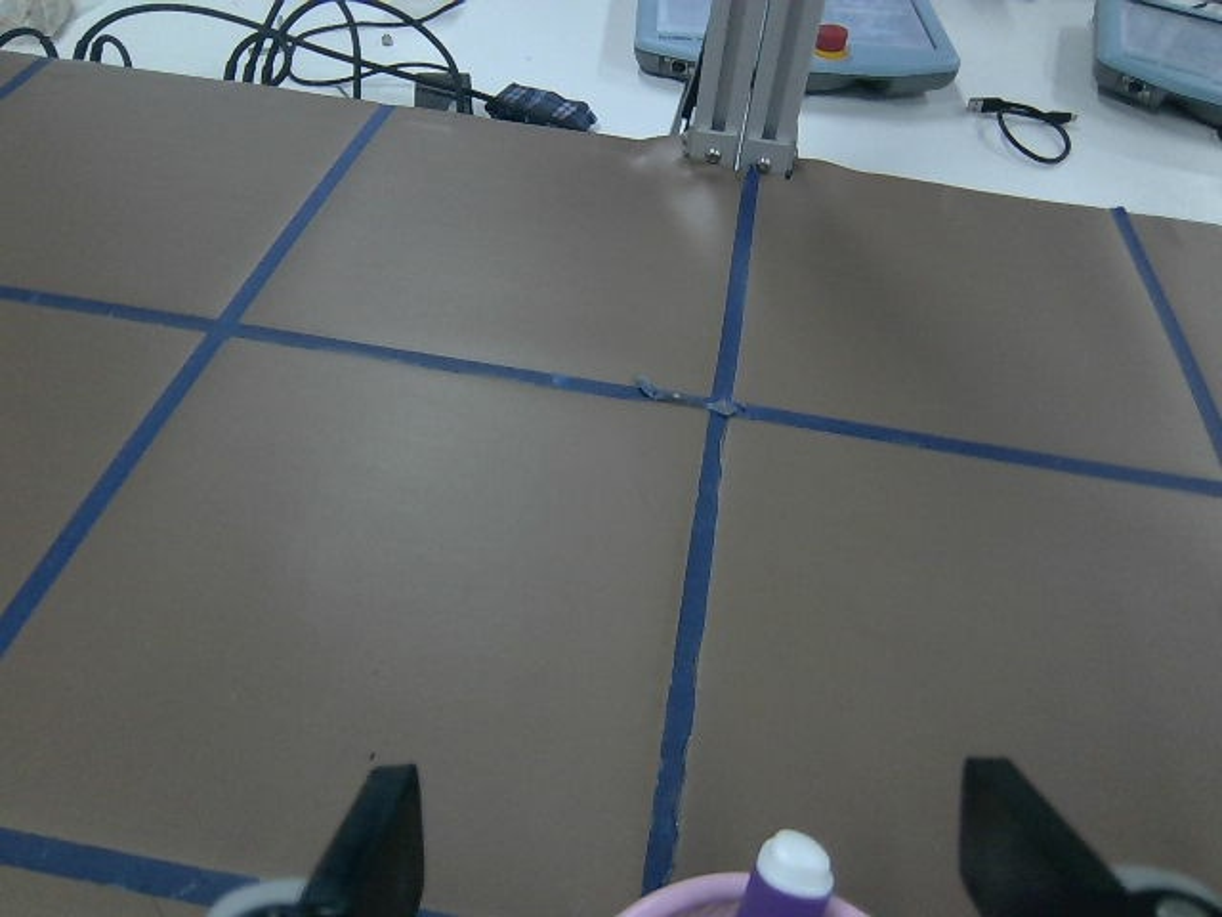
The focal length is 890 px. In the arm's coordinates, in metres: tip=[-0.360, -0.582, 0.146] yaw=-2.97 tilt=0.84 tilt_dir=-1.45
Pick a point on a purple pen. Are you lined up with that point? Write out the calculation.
Purple pen: pixel (791, 877)
Spot straight below the gripper: below the picture
Offset right in the picture ~ 0.023 m
Offset up in the picture ~ -0.010 m (as if seen from straight overhead; perspective puts the point's pixel above the landing spot)
Picture right, in the arm's axes = (cos(yaw), sin(yaw)) = (cos(-2.97), sin(-2.97)) = (-0.985, -0.171)
Picture up, in the arm's axes = (-sin(yaw), cos(yaw)) = (0.171, -0.985)
Move = offset right * picture right + offset up * picture up = 0.023 * (-0.985, -0.171) + (-0.010) * (0.171, -0.985) = (-0.024, 0.006) m
New position = tip + move = (-0.360, -0.582) + (-0.024, 0.006) = (-0.384, -0.576) m
Distance to move = sqrt((-0.024)**2 + 0.006**2) = 0.025 m
Lined up (within 0.02 m)? 0.025 >= 0.02, so no
